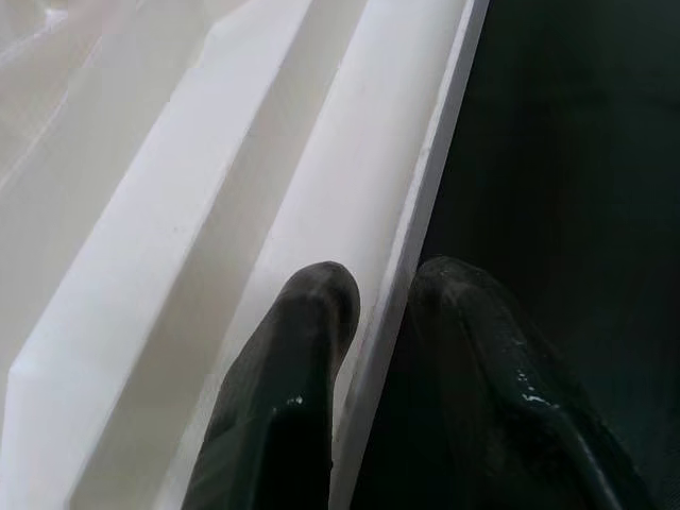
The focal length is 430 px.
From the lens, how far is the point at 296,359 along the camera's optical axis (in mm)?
63

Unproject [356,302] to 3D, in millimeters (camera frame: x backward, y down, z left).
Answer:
(-95, 11, -3)

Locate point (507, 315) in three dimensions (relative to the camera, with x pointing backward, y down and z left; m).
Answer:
(-0.067, 0.010, -0.025)

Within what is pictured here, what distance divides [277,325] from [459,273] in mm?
35

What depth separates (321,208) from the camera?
16.0cm

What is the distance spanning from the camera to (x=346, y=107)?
18.4 centimetres

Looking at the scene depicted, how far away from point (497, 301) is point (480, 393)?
0.052ft

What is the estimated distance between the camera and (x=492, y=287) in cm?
7.4

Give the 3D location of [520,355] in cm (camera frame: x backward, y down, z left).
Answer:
(-6.0, 1.4, -2.5)

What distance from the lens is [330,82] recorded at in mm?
188

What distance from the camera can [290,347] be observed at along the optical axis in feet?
0.212

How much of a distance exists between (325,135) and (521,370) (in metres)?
0.139

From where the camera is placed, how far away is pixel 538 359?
0.060 m

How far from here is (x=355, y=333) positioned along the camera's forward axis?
9.3 centimetres

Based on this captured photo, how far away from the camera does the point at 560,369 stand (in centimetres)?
6.0
